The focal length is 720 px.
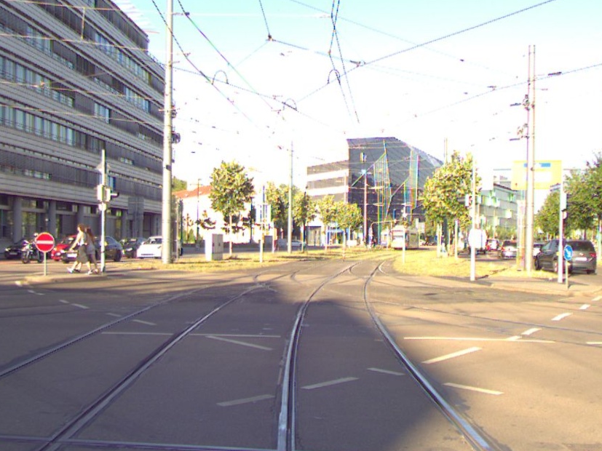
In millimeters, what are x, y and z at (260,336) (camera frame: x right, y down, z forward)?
(-627, 1605, 10802)

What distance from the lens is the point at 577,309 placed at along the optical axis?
15.6 m

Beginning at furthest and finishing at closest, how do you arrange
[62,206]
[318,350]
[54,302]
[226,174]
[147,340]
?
[62,206] → [226,174] → [54,302] → [147,340] → [318,350]

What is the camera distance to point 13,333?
10619mm

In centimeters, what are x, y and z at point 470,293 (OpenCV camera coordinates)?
(451, 176, 1966)

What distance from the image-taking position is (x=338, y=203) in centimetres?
7806

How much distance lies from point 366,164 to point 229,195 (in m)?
9.05

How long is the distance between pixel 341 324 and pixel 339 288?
8603mm

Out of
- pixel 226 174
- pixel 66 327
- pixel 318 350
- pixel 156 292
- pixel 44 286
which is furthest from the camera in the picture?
pixel 226 174

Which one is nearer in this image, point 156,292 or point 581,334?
point 581,334

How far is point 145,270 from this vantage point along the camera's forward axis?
27.6 m

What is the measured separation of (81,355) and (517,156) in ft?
172

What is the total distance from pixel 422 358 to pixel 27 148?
51.1m

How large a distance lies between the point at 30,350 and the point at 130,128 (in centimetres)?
7110

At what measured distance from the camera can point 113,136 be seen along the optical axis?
72245 millimetres

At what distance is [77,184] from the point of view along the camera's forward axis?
63088 millimetres

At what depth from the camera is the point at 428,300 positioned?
56.9ft

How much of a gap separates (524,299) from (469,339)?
26.5 feet

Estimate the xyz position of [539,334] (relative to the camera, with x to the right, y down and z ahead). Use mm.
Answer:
(3742, 1657, 11683)

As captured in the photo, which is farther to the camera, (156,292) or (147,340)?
(156,292)

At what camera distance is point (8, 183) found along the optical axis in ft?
167

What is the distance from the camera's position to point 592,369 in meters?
8.43

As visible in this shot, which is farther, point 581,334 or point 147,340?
point 581,334
